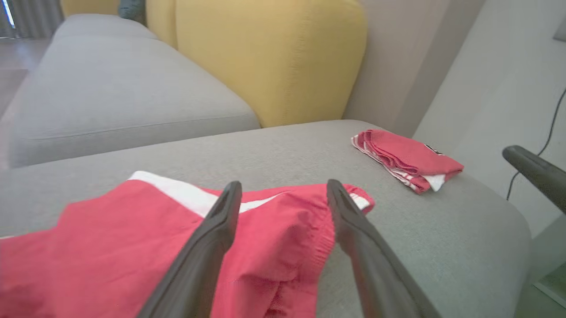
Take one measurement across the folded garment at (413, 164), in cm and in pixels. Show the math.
Actual size ≈ 18.6 cm
Endpoints: (355, 135), (445, 181)
Size in the image = √((445 - 355)² + (181 - 135)²) = 101 px
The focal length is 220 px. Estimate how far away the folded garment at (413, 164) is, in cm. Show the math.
Depth = focal length · actual size / size in the image = 220 · 18.6 / 101 = 40.5 cm
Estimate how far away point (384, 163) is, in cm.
40.5
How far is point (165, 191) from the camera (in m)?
0.228
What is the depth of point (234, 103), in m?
0.653
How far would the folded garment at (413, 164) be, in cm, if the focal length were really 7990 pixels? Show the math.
Depth = focal length · actual size / size in the image = 7990 · 18.6 / 101 = 1471.4 cm
